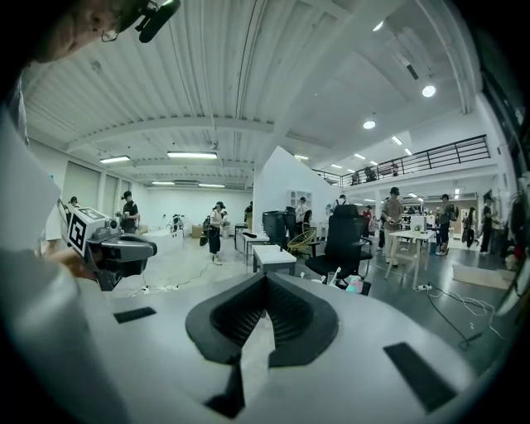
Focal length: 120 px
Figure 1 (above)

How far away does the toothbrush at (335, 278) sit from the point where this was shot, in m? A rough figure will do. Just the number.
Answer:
0.7
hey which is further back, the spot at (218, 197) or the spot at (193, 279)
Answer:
spot at (218, 197)
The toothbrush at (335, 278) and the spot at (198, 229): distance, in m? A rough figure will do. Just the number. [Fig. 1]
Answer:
5.9
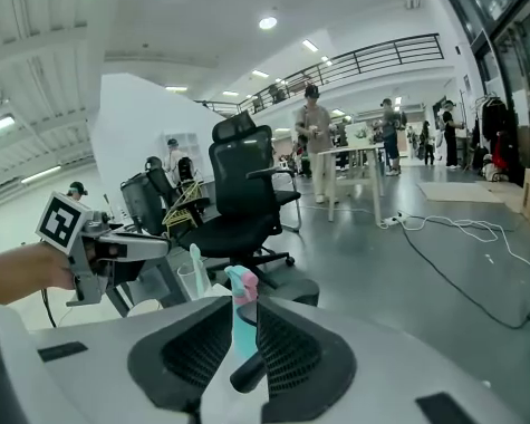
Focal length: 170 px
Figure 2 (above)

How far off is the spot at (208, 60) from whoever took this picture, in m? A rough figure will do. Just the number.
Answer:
4.6
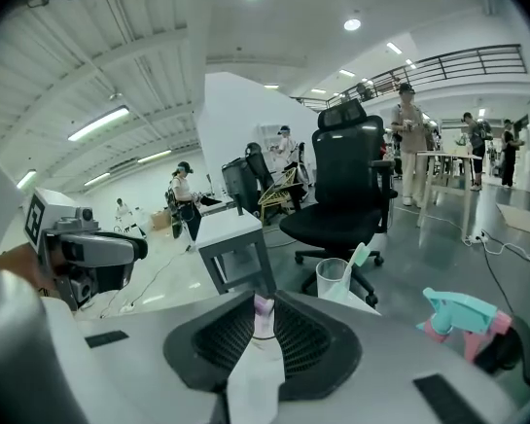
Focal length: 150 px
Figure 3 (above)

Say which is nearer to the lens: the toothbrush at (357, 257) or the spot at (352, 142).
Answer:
toothbrush at (357, 257)
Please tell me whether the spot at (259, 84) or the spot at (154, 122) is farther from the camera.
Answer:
spot at (259, 84)
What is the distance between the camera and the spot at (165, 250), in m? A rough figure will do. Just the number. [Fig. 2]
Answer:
0.2
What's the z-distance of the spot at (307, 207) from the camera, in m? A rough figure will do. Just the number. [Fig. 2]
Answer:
2.4
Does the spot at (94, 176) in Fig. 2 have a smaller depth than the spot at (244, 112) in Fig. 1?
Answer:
no
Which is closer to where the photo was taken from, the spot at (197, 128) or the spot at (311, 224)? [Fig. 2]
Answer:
spot at (311, 224)
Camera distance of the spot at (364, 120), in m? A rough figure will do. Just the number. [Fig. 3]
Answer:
0.7
